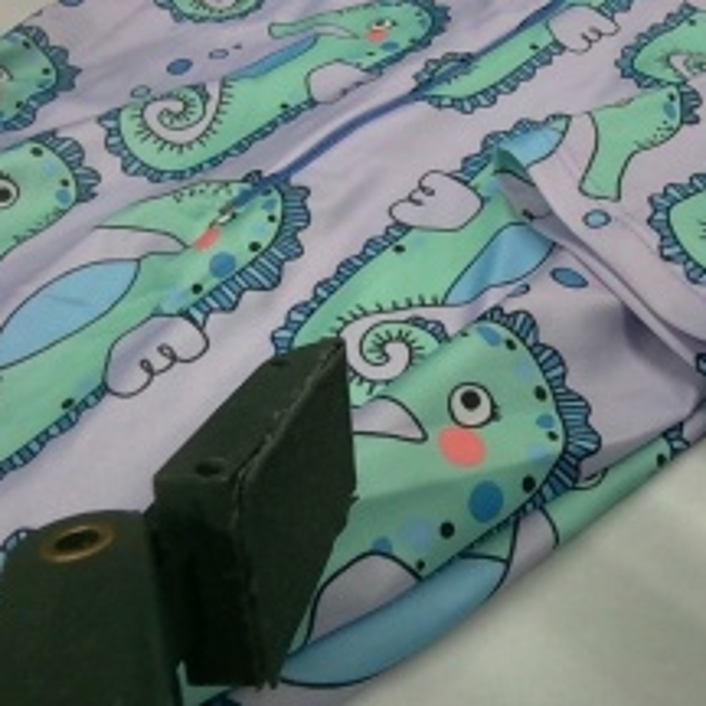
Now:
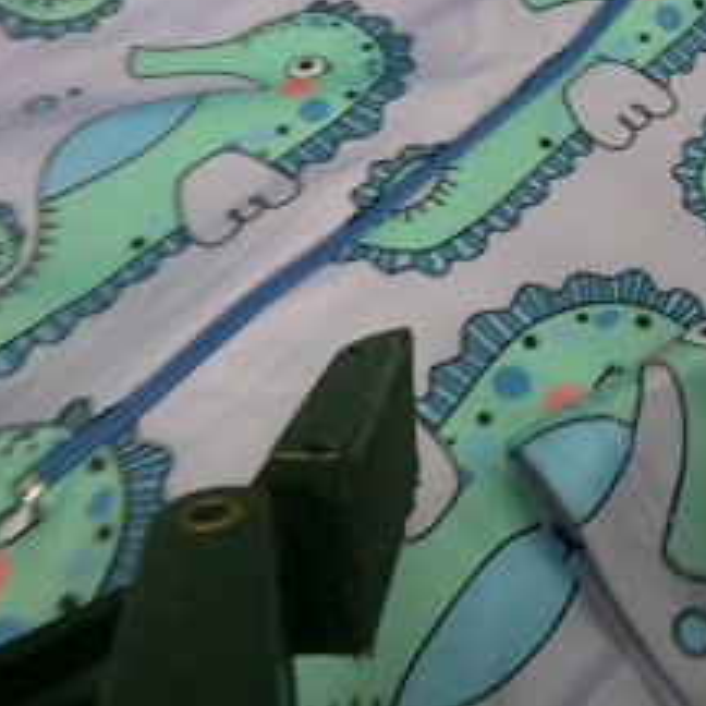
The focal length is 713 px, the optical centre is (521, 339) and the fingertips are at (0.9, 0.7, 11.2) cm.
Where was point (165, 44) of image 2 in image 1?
[290, 20]
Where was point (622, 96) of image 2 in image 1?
[583, 23]
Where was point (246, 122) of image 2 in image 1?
[347, 49]
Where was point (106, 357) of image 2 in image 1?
[269, 153]
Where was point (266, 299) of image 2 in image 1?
[364, 121]
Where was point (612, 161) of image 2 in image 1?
[577, 59]
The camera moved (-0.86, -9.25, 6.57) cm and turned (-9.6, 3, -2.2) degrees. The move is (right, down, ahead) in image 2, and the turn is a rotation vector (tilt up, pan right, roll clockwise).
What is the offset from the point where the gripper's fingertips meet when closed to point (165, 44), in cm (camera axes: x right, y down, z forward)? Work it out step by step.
Same point in image 1: (290, 20)
Lens distortion: small
With the camera's turn undone = (290, 20) rotated by (9.6, -3, 2.2) degrees = (239, -156)
Shift in y = -156 − 44 = -200 px
Pixels from centre = -156 − 339 = -495 px
Depth = (focal length × move down − pixels from centre × move ahead) ÷ shift = (713 × (-9.25) − (-495) × 6.57) ÷ (-200) = (-6595.25 − (-3252.15)) ÷ (-200) = -3343.1 ÷ (-200) = 16.7 cm
Right of the camera = (x − centre x) × depth ÷ focal length = (165 − 521) × 16.7 ÷ 713 = -8.3 cm
Down from the camera = (y − centre y) × depth ÷ focal length = (44 − 339) × 16.7 ÷ 713 = -6.9 cm
Offset = (right, down, depth) − fingertips = (-8.3, -6.9, 16.7) − (0.9, 0.7, 11.2) = (-9.2, -7.6, 5.5) cm
If I closed now, would that point be between the fingertips? no
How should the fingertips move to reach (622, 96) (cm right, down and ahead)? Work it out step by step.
Same point in image 1: (583, 23)
Lens distortion: small
With the camera's turn undone = (583, 23) rotated by (9.6, -3, 2.2) degrees = (565, -129)
Shift in y = -129 − 96 = -225 px
Pixels from centre = -129 − 339 = -468 px
Depth = (focal length × move down − pixels from centre × move ahead) ÷ shift = (713 × (-9.25) − (-468) × 6.57) ÷ (-225) = (-6595.25 − (-3074.76)) ÷ (-225) = -3520.49 ÷ (-225) = 15.6 cm
Right of the camera = (x − centre x) × depth ÷ focal length = (622 − 521) × 15.6 ÷ 713 = 2.2 cm
Down from the camera = (y − centre y) × depth ÷ focal length = (96 − 339) × 15.6 ÷ 713 = -5.3 cm
Offset = (right, down, depth) − fingertips = (2.2, -5.3, 15.6) − (0.9, 0.7, 11.2) = (1.3, -6.0, 4.4) cm
If I closed now, would that point be between the fingertips? no
